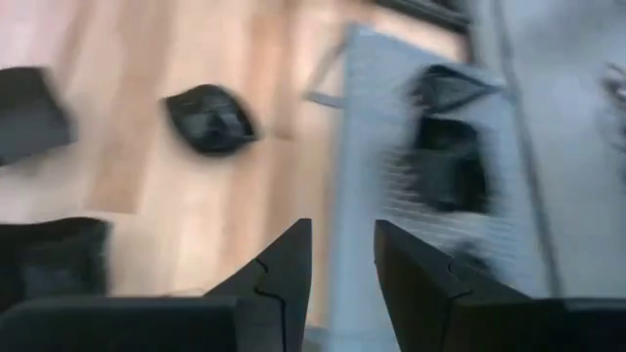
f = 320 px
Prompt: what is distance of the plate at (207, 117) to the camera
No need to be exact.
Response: about 36 cm

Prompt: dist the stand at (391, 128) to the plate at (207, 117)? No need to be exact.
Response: about 20 cm

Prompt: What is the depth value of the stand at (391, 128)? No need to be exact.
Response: about 30 cm

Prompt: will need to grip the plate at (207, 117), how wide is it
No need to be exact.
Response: about 8 cm

